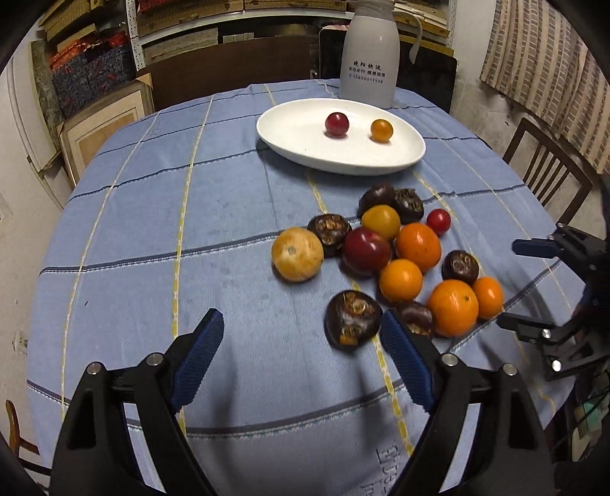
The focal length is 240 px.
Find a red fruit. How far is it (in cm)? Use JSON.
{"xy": [367, 252], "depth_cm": 17.8}
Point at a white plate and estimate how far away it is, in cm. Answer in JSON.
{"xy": [291, 128], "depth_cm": 34.9}
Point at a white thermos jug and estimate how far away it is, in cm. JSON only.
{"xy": [373, 88], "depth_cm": 41.9}
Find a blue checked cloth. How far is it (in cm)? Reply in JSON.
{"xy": [284, 414], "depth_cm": 13.3}
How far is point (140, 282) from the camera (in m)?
0.192
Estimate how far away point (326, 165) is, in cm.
24.9
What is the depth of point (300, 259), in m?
0.177
